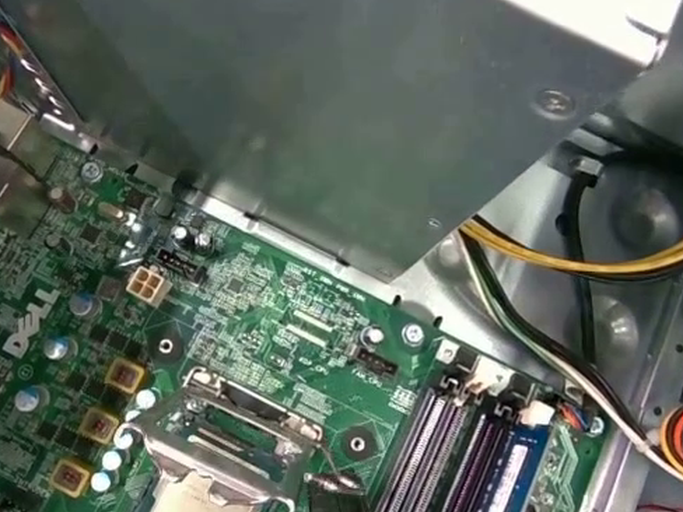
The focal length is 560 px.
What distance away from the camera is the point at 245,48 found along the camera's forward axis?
107mm

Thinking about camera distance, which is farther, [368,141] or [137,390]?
[137,390]

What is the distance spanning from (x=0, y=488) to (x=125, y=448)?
45 millimetres

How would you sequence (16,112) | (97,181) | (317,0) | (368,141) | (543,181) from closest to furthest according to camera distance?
(317,0) → (368,141) → (16,112) → (97,181) → (543,181)

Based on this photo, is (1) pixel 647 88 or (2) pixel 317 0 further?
(1) pixel 647 88

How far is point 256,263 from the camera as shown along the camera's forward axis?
0.660ft

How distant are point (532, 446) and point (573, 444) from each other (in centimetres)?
2.8

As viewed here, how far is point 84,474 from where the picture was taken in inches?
6.68

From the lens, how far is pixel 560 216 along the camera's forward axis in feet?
0.76

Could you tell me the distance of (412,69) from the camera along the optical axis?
90 millimetres

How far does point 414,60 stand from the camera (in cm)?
8.8

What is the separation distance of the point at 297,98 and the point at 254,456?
12.0 centimetres

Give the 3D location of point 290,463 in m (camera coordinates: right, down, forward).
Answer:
(-0.017, 0.070, 0.183)

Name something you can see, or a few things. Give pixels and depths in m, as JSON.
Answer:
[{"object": "cpu", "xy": [191, 508], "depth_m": 0.174}, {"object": "grey power-supply box", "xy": [388, 90], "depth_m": 0.098}]

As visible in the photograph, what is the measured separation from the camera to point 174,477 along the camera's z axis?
0.567 feet

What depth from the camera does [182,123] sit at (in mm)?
158

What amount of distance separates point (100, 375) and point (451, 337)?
4.94 inches

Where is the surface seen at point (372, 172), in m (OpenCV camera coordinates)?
(0.007, -0.019, 0.131)
